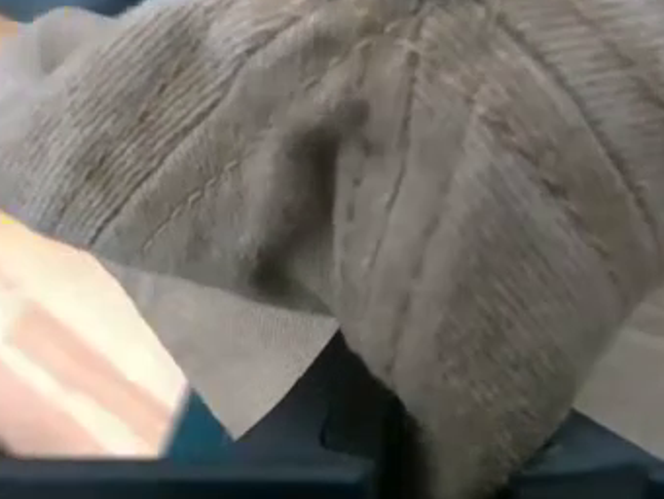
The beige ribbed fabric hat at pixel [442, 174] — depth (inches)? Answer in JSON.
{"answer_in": 3}
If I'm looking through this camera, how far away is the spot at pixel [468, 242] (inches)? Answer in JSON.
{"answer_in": 3}
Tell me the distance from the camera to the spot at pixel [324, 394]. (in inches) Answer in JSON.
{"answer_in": 3}
